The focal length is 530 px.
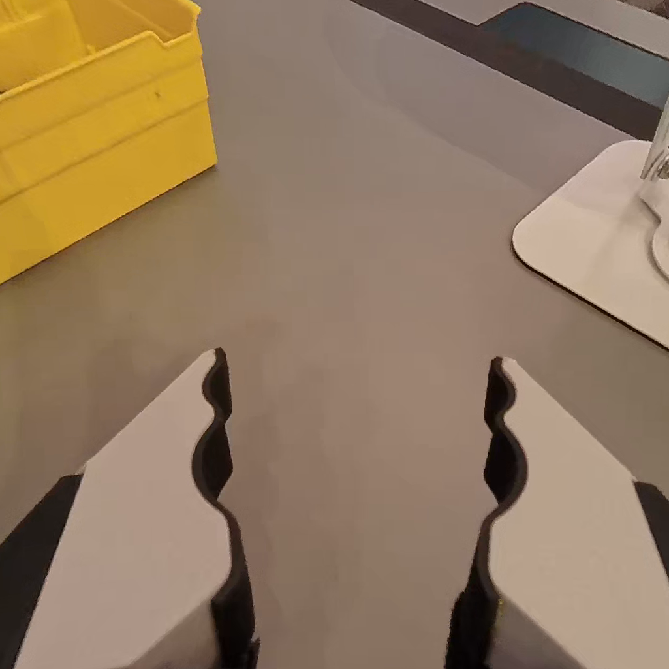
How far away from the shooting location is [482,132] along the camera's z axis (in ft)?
1.436

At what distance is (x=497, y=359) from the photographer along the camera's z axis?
131 mm

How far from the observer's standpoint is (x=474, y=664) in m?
0.200

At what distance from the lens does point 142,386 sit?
0.305 meters

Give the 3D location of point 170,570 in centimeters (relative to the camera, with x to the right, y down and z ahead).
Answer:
(-2.3, 3.3, 7.0)

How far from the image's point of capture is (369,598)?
0.223 m

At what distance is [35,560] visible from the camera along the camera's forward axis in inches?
2.86

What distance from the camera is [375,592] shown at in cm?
22.4

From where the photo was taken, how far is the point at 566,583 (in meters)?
0.067

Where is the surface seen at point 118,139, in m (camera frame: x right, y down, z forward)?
(-0.133, -0.117, 0.356)

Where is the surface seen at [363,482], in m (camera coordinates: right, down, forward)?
(0.016, 0.077, 0.259)

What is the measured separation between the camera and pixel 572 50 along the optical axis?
1.665ft
